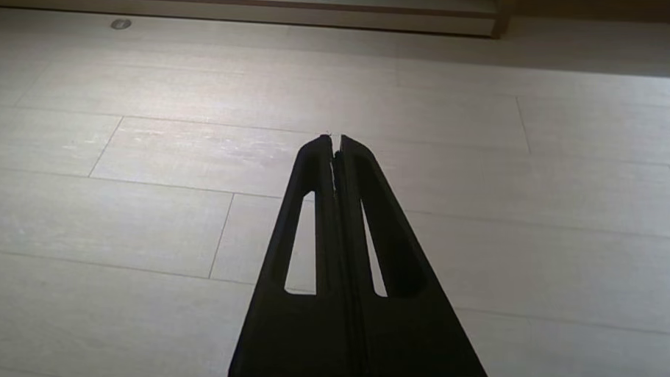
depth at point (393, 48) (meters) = 1.3
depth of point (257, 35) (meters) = 1.3
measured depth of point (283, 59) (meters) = 1.2
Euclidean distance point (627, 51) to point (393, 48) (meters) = 0.6
